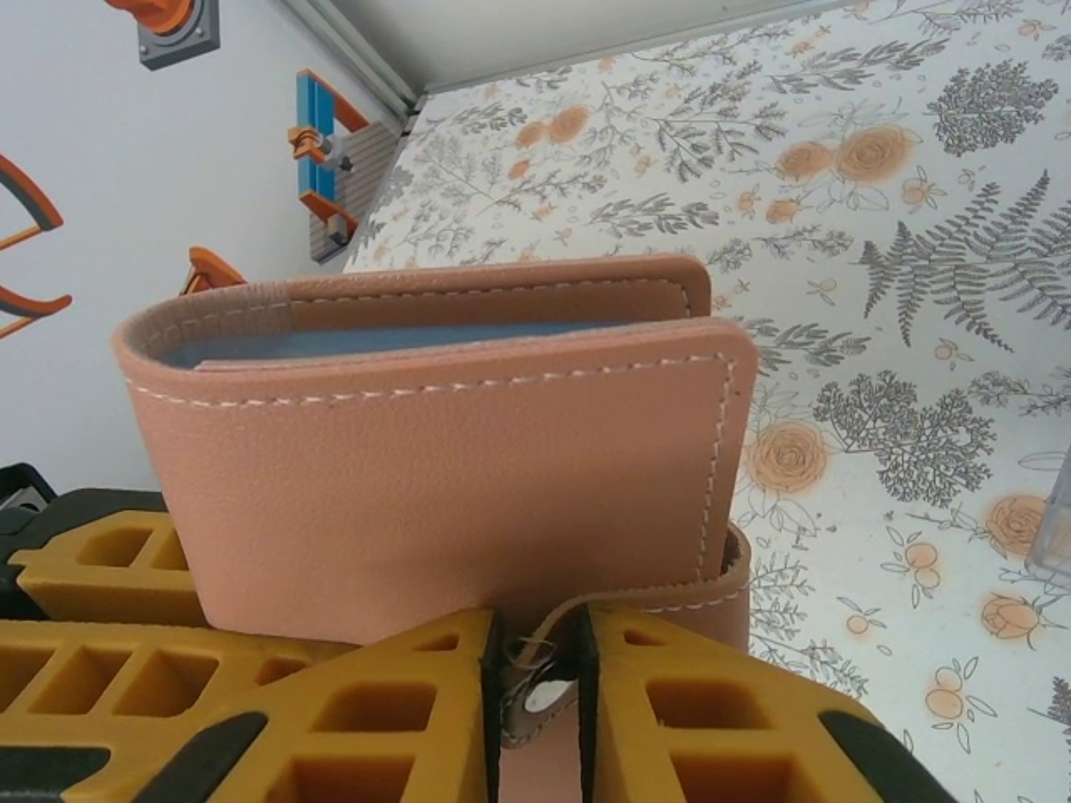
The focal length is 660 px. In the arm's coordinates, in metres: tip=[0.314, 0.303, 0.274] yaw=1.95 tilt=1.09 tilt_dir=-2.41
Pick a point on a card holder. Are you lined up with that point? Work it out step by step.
Card holder: at (358, 494)
Going straight down, the gripper lands at: (541, 640)
Offset right in the image ≈ -0.002 m
Offset up in the image ≈ 0.011 m
Image right, in the arm's axes = (cos(yaw), sin(yaw)) = (cos(1.95), sin(1.95)) = (-0.370, 0.929)
Image up, in the arm's axes = (-sin(yaw), cos(yaw)) = (-0.929, -0.370)
Move = offset right · image right + offset up · image up = -0.002 · (-0.370, 0.929) + 0.011 · (-0.929, -0.370) = (-0.009, -0.006) m
Goal = tip + move = (0.314, 0.303) + (-0.009, -0.006) = (0.305, 0.297) m
Distance to move = √((-0.009)² + (-0.006)²) = 0.011 m
Lined up (within 0.02 m)? 0.011 < 0.02, so yes
